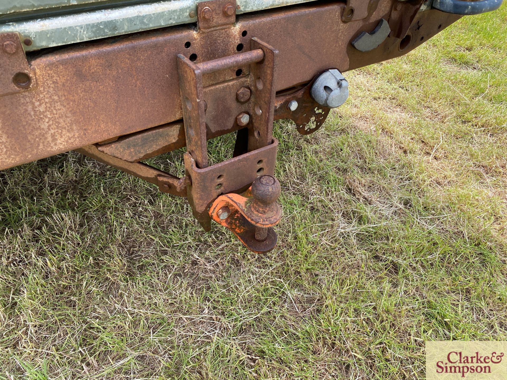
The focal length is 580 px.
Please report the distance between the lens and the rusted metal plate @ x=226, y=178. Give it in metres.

Depth: 0.99 m.

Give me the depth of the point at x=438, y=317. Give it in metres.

The depth is 1.22 m.

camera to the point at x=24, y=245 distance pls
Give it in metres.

That's 1.28 m.

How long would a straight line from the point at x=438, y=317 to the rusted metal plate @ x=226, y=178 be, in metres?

0.56 m

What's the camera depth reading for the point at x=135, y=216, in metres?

Roughly 1.39 m from the viewpoint.

